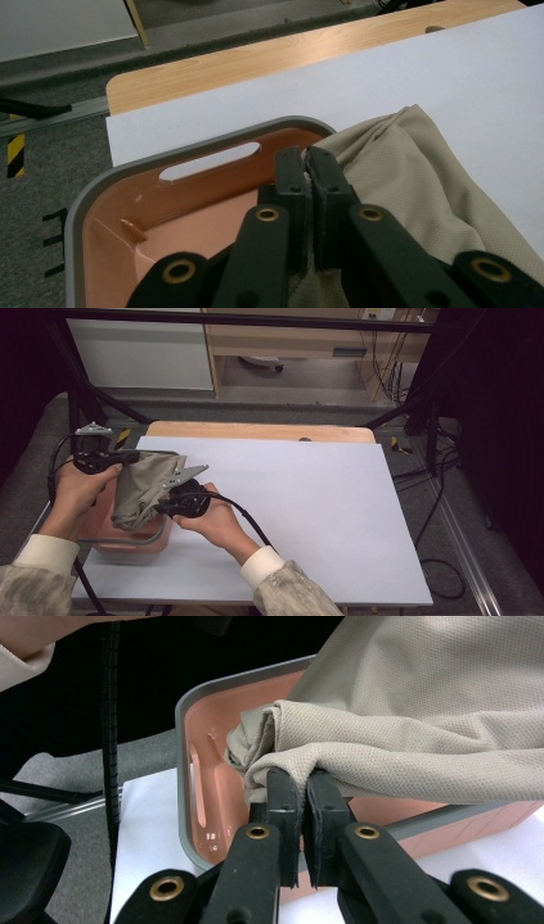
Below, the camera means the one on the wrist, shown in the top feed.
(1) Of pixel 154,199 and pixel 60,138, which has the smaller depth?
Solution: pixel 154,199
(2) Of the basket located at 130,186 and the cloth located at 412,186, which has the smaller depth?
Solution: the cloth
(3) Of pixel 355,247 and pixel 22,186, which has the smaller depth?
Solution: pixel 355,247
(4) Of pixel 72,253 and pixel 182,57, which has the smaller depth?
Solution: pixel 72,253
